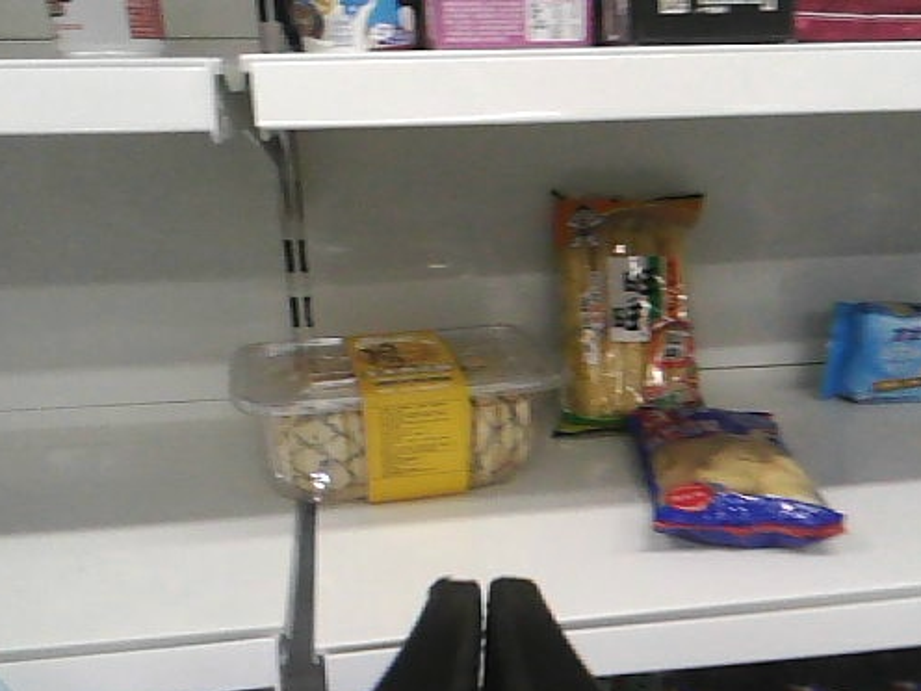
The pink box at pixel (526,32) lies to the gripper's right.
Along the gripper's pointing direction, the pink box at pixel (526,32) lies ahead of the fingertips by 0.428 metres.
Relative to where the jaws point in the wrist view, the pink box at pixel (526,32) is 0.085 metres up.
